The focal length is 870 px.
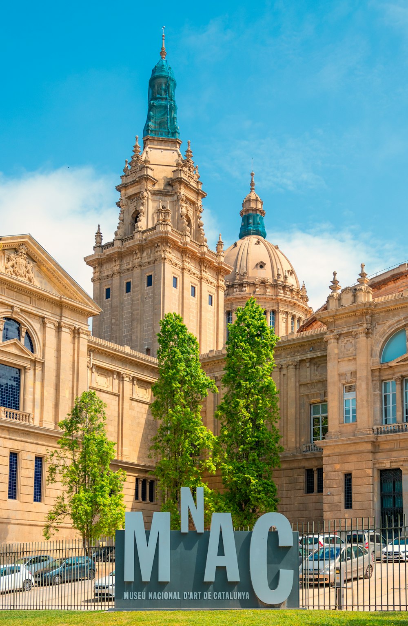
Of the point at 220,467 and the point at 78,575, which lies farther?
the point at 220,467

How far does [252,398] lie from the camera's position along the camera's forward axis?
5931cm

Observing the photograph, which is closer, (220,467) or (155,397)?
(220,467)

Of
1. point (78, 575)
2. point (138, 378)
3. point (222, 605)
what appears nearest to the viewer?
point (222, 605)

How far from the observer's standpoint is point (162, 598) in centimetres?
3259

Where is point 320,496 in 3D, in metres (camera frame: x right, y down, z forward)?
(8.49, 13.39, 63.59)

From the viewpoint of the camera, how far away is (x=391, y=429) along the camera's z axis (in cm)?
5691

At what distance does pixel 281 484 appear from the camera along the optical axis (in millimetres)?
66625

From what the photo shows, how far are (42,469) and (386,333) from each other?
24585mm

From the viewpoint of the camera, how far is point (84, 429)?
53688 millimetres

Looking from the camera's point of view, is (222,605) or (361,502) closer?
(222,605)

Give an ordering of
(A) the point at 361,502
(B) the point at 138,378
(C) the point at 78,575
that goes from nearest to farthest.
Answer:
(C) the point at 78,575
(A) the point at 361,502
(B) the point at 138,378

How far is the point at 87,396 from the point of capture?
55406 millimetres

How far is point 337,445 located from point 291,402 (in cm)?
961

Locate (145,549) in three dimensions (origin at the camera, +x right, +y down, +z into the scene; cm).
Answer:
(-219, 892, 3294)

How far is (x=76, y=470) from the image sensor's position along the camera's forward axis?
5334 cm

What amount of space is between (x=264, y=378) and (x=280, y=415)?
9552 millimetres

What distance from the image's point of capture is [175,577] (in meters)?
32.8

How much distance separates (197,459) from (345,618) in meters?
31.8

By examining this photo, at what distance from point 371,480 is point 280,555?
81.9ft

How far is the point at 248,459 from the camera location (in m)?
58.1

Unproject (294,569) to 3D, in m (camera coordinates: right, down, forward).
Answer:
(3.39, 9.57, 32.56)

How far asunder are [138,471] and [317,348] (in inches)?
678
